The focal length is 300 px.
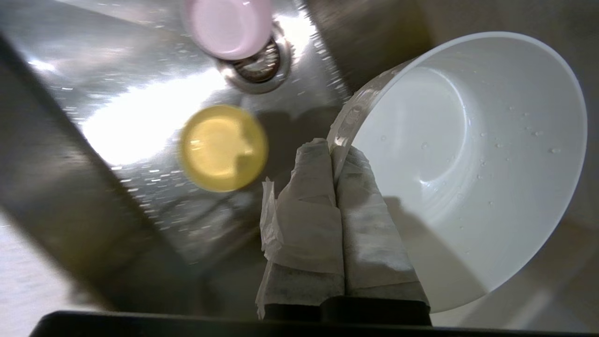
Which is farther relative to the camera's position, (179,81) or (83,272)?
(179,81)

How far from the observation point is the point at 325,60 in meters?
0.520

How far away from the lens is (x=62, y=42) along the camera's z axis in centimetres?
37.9

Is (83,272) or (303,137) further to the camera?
(303,137)

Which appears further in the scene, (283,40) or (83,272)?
(283,40)

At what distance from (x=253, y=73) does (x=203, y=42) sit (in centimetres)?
8.7

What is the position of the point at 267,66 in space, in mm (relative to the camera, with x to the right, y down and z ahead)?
(-54, -166, 484)

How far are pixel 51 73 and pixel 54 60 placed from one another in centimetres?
1.7

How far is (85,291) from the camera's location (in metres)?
0.238

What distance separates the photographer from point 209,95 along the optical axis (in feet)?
1.500

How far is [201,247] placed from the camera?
0.445 meters

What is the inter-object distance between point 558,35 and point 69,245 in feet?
1.702

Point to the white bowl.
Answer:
(468, 154)

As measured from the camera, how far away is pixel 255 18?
1.484 feet

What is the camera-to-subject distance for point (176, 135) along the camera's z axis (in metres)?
0.436

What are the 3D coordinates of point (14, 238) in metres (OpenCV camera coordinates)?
(-0.202, 0.048, 0.210)

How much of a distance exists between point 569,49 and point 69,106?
1.927 feet

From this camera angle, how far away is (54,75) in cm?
37.5
